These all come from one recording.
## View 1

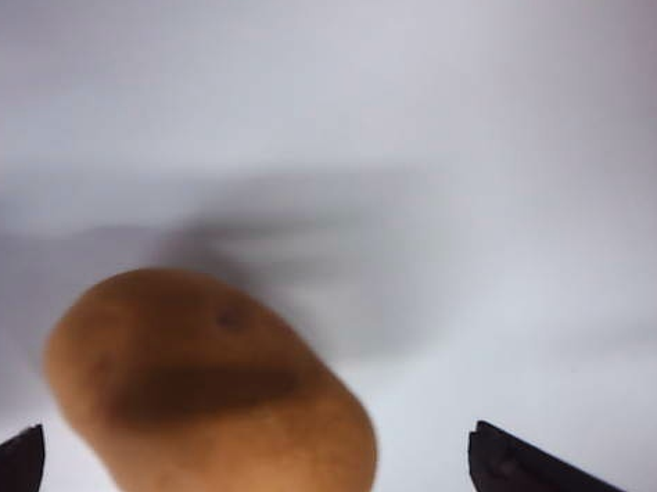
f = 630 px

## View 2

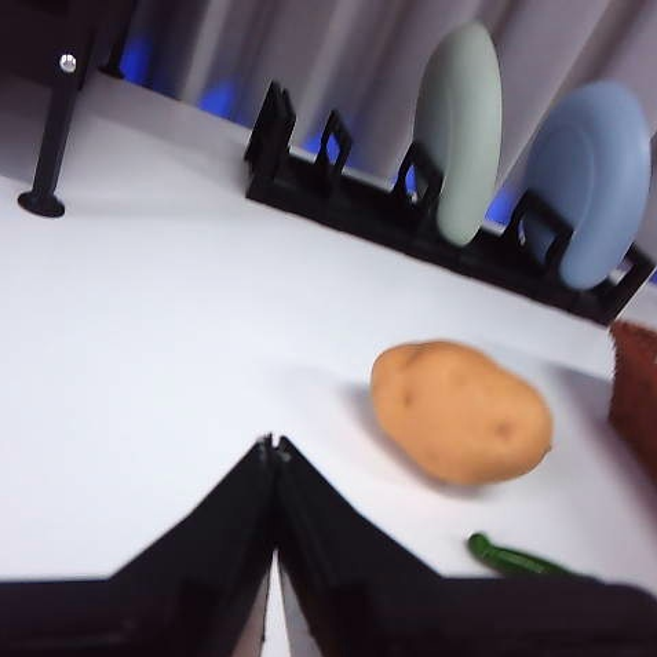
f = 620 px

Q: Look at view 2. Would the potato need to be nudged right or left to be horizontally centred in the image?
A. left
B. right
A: A. left
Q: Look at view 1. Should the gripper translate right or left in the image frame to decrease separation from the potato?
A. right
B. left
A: B. left
